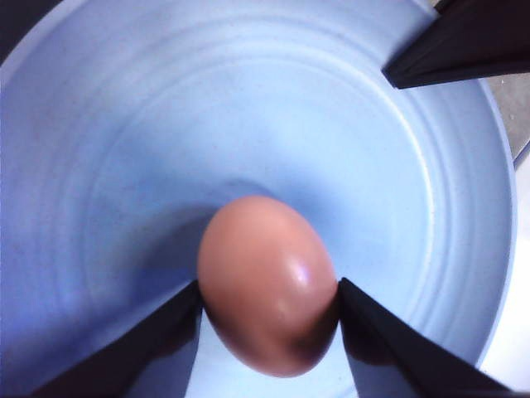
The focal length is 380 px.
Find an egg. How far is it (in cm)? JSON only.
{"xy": [267, 281], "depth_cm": 10.0}
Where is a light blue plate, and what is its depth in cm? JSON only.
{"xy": [151, 112], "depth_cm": 12.2}
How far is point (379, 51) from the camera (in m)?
0.14
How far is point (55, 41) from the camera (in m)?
0.10
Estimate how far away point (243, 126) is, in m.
0.13
